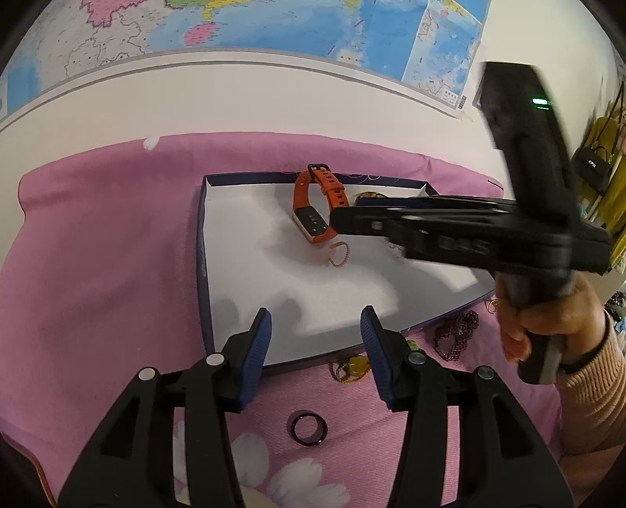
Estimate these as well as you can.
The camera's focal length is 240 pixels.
Prompt: I want to know how far the spot at 216,279 is from the camera. Answer in a sentence.
Response: The spot at 216,279 appears at a camera distance of 172 mm.

Prompt: Out of the spot at 375,353 and the spot at 405,277, which is closer in? Answer in a sentence.
Response: Between the spot at 375,353 and the spot at 405,277, the one more in the foreground is the spot at 375,353.

Prompt: I'd like the distance from the camera to the spot at 312,307. Answer in a sentence.
Response: In camera coordinates, the spot at 312,307 has a depth of 177 mm.

